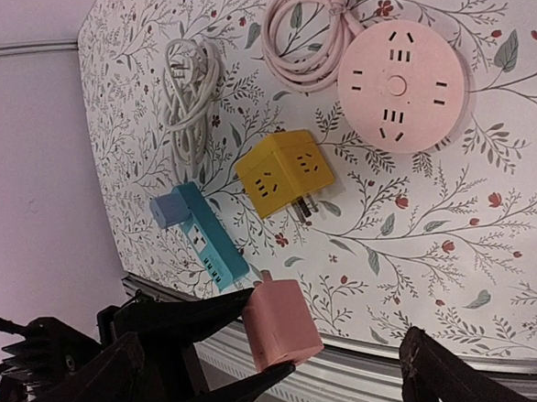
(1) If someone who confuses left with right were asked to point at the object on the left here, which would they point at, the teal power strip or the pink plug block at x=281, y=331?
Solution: the pink plug block
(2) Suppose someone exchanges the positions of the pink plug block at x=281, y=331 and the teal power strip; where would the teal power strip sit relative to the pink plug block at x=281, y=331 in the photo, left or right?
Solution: right
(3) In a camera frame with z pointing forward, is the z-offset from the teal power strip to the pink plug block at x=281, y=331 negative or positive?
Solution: negative
